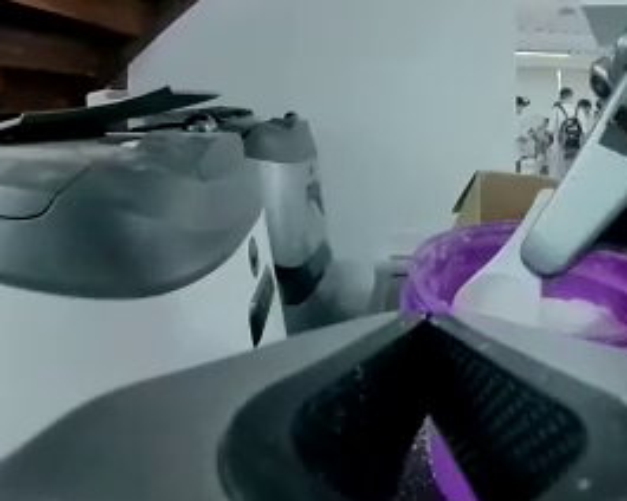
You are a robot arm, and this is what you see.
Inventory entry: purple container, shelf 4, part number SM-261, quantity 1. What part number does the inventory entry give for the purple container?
SM-261
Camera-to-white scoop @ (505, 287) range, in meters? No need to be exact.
0.16 meters
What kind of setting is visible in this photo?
It is an indoor space with a plain pale wall and people in the background.
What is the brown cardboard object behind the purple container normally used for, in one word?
Storage
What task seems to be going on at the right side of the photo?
Scooping from a purple container
